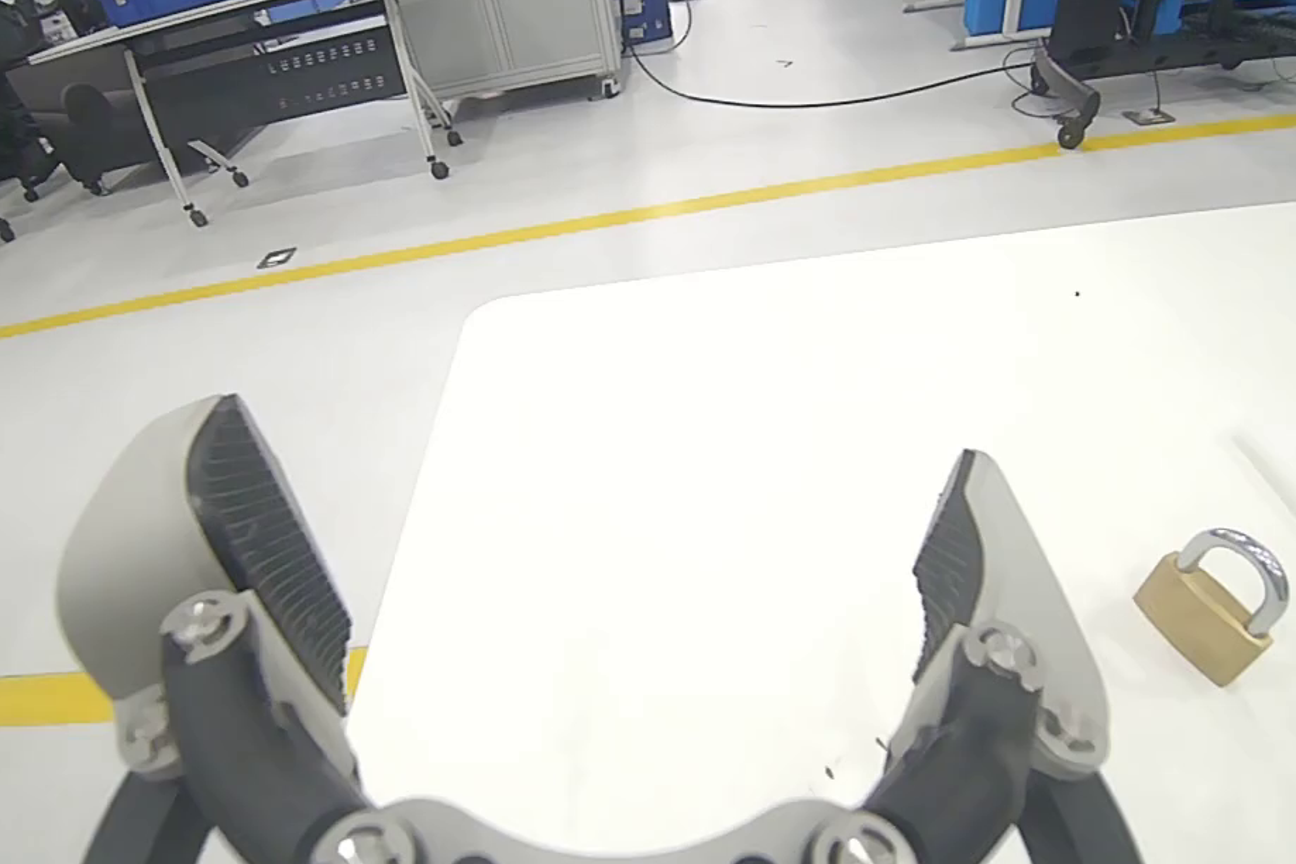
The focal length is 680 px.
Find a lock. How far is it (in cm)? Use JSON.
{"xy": [1212, 619], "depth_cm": 24.5}
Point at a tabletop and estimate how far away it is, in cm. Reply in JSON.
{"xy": [741, 416], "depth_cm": 39.4}
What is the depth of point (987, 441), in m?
0.352
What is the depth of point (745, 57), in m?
2.800
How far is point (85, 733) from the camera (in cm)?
109.4
